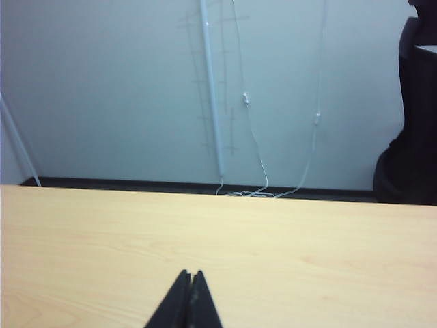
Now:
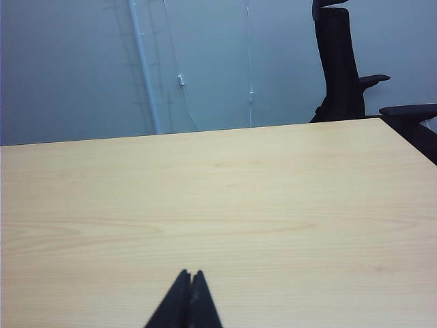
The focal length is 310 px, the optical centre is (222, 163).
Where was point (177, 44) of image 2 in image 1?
[246, 64]
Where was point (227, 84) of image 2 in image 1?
[293, 105]
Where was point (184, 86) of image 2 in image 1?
[248, 104]
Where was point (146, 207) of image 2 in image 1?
[241, 315]
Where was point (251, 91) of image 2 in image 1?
[318, 113]
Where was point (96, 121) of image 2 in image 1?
[161, 131]
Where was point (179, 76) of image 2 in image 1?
[245, 95]
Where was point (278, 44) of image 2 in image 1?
[352, 68]
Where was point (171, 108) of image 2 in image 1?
[233, 124]
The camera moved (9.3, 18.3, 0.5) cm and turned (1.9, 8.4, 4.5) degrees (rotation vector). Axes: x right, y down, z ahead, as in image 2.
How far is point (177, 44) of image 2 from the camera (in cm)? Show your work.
Match in image 1: (246, 64)
Lens distortion: small
With the camera's turn undone = (246, 64) rotated by (-1.9, -8.4, -4.5) degrees = (193, 75)
Disparity in y = 75 - 44 = 31 px
Pixels from centre = 75 - 163 = -88 px
Depth = (focal length * move down - pixels from centre * move ahead) / disparity = (310 * 18.3 - (-88) * 0.5) / 31 = (5673 - (-44)) / 31 = 5717 / 31 = 184.4 cm
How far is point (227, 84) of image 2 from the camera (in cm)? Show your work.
Match in image 1: (293, 105)
Lens distortion: small
With the camera's turn undone = (293, 105) rotated by (-1.9, -8.4, -4.5) degrees = (242, 113)
Disparity in y = 113 - 84 = 29 px
Pixels from centre = 113 - 163 = -50 px
Depth = (focal length * move down - pixels from centre * move ahead) / disparity = (310 * 18.3 - (-50) * 0.5) / 29 = (5673 - (-25)) / 29 = 5698 / 29 = 196.5 cm
